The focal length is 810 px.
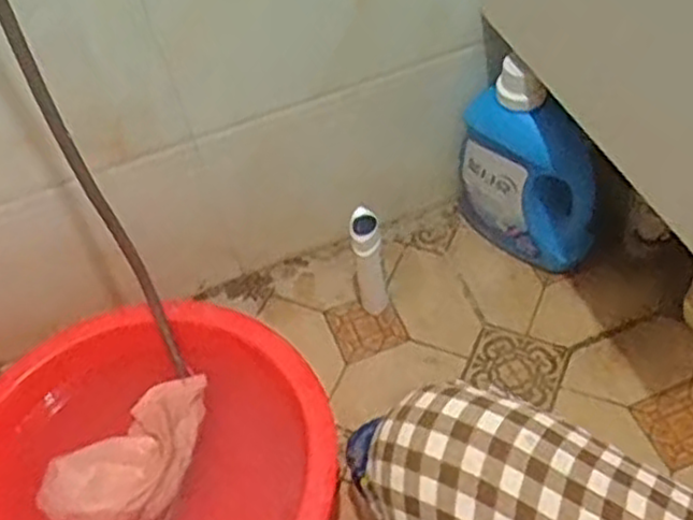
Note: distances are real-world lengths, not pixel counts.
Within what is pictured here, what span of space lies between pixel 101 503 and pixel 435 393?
0.580m

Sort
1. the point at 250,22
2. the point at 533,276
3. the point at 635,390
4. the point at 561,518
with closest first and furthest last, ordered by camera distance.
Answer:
the point at 561,518 < the point at 250,22 < the point at 635,390 < the point at 533,276

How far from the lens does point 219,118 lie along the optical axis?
3.188ft

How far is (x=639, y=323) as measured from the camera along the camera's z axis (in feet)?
3.536

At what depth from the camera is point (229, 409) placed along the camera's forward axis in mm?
956

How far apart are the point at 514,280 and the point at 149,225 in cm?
49.8

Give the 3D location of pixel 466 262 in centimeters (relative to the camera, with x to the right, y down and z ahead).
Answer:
(17.1, 0.4, 113.8)

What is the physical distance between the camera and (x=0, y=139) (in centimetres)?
85.1

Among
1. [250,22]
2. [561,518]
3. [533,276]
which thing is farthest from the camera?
[533,276]

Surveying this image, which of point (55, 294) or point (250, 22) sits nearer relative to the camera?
point (250, 22)

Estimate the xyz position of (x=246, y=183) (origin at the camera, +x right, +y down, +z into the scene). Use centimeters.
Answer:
(-13.2, -10.1, 106.7)

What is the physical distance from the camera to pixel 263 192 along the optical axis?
1.089m

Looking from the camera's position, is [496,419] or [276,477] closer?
[496,419]

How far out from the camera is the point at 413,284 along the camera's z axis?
110.2 centimetres

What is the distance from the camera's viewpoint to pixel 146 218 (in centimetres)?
102.7

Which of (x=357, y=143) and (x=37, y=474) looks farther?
(x=357, y=143)

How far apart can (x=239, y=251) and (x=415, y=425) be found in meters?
0.737

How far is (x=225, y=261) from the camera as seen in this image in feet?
3.758

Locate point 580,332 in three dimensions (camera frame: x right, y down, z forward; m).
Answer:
(0.313, 0.097, 1.066)

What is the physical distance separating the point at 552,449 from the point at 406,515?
8.6 centimetres

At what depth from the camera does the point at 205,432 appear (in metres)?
0.950

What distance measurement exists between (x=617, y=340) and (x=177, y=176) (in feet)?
1.981

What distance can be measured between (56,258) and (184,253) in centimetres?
16.3
